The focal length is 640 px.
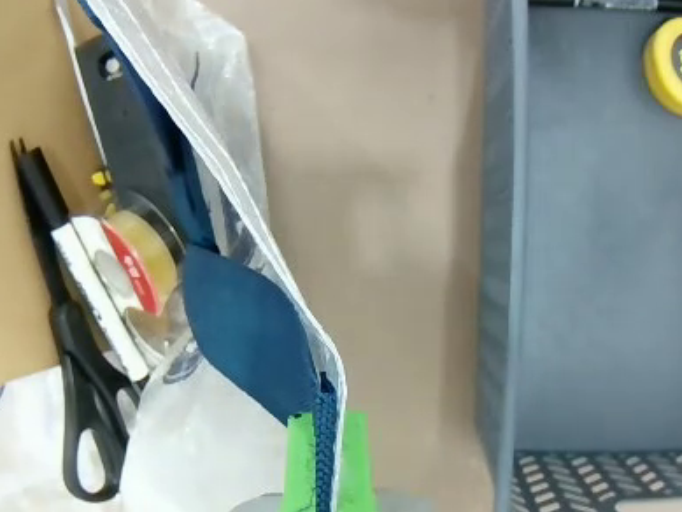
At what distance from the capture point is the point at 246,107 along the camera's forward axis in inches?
14.21

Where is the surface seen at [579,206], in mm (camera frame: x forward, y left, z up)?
(359, -141, 31)

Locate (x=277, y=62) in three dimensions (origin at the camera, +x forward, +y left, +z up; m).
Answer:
(0.371, 0.038, 0.117)

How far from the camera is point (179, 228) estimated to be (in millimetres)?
283

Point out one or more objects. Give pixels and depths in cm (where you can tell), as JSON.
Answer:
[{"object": "navy handle", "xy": [241, 342]}, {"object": "grey lattice basket", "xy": [519, 232]}, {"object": "pen", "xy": [619, 0], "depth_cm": 34.5}]

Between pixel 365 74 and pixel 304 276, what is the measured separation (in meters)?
0.125

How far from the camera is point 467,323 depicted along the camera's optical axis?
14.25 inches

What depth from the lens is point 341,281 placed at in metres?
0.366

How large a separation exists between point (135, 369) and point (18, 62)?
6.23 inches

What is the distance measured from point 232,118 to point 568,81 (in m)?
0.202

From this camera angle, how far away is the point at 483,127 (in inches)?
14.26

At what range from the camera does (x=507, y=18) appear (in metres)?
0.259

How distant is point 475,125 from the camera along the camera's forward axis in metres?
0.363

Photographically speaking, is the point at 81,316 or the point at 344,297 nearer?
the point at 81,316

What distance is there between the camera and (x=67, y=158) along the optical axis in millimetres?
291

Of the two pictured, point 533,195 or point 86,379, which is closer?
point 86,379

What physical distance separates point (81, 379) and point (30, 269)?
0.060 metres
